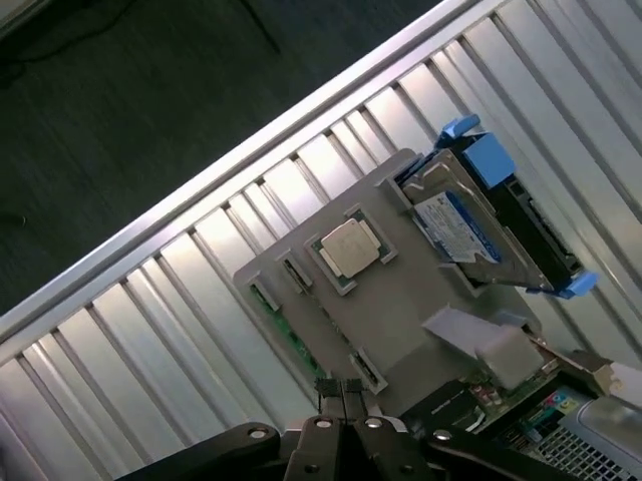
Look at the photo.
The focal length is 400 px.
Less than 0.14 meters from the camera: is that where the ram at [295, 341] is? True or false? False.
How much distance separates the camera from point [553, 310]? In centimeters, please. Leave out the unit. 38
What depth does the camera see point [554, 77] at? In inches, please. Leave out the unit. 15
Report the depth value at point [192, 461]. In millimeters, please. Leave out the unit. 87
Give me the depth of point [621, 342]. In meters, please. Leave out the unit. 0.38
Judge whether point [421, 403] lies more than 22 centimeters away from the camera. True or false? True.
